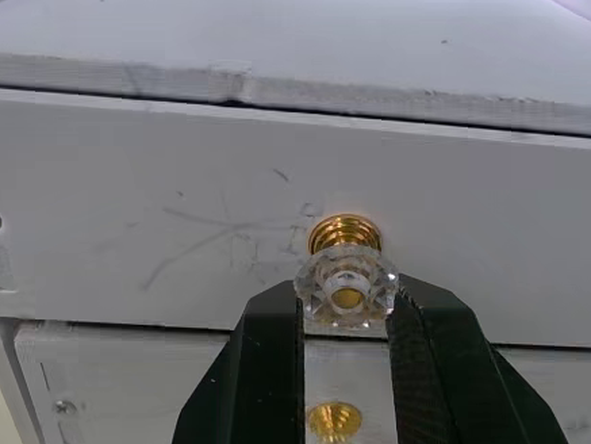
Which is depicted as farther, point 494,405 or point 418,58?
point 418,58

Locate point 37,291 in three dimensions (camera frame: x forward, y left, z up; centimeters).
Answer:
(10.8, 5.3, -1.4)

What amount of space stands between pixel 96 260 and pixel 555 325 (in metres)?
0.098

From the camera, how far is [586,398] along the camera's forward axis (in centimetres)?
13.0

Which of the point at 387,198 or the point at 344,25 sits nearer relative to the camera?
the point at 387,198

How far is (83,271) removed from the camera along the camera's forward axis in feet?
0.345

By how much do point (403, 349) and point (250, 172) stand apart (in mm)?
40

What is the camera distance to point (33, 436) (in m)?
0.135

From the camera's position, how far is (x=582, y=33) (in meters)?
0.143

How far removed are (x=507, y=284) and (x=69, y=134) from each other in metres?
0.088

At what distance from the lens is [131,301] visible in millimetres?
109

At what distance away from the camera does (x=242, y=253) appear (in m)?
0.103

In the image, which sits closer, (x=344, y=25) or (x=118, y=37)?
(x=118, y=37)

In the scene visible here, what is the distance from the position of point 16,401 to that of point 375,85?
4.41 inches

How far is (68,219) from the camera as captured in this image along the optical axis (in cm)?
9.9

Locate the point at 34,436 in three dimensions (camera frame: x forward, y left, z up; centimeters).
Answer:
(13.4, 6.8, -5.6)

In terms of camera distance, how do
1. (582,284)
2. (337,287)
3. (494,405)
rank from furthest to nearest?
(582,284), (337,287), (494,405)

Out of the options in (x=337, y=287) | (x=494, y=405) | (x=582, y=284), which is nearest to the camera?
(x=494, y=405)

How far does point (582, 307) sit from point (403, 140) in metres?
0.058

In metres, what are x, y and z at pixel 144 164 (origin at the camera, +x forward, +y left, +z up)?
(0.093, 0.026, 0.010)

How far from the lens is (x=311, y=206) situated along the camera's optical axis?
0.098m

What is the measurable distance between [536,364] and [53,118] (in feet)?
0.372

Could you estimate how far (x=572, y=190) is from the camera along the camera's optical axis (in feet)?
0.318
